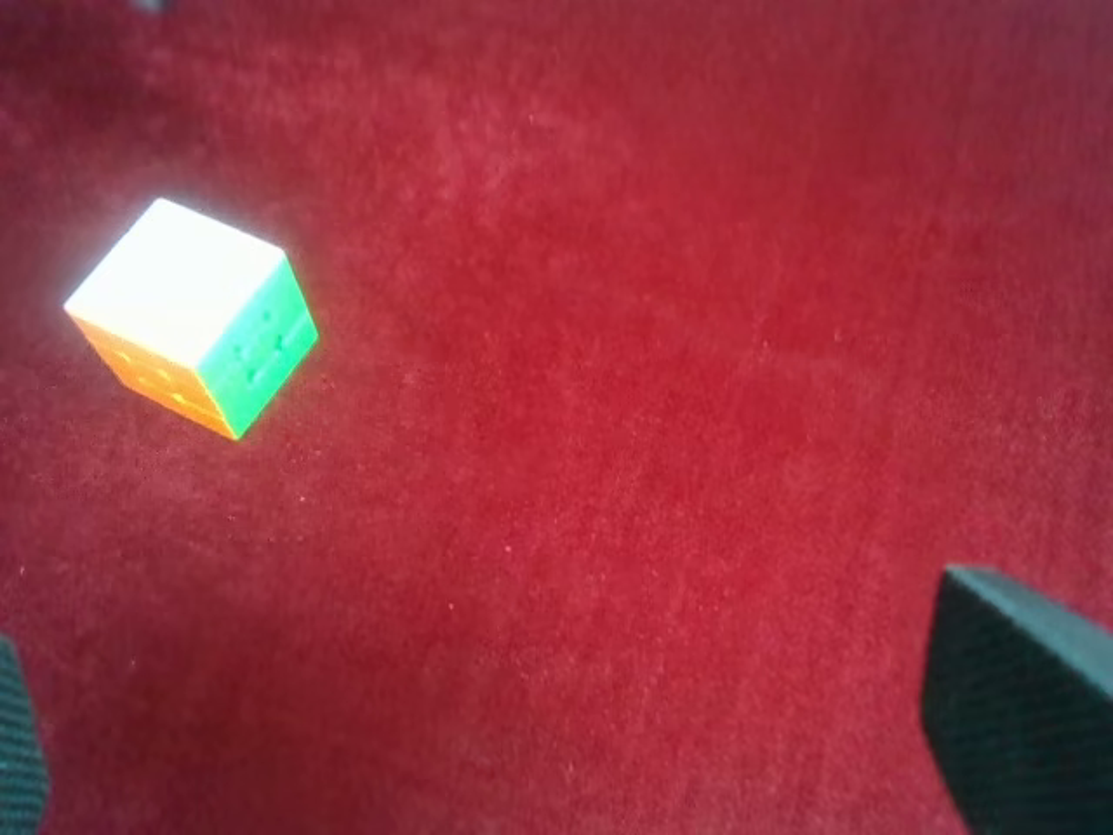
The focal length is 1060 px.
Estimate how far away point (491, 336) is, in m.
0.436
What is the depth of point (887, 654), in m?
0.370
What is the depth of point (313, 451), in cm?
41.0
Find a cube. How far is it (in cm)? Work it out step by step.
Pixel: (195, 312)
Edge pixels: (113, 247), (284, 381)
Size in the image = √((284 − 113)² + (381 − 247)²) = 217 px
Real size ≈ 7.7 cm
Distance = focal length × real size / size in the image = 1060 × 7.7 / 217 = 37.6 cm
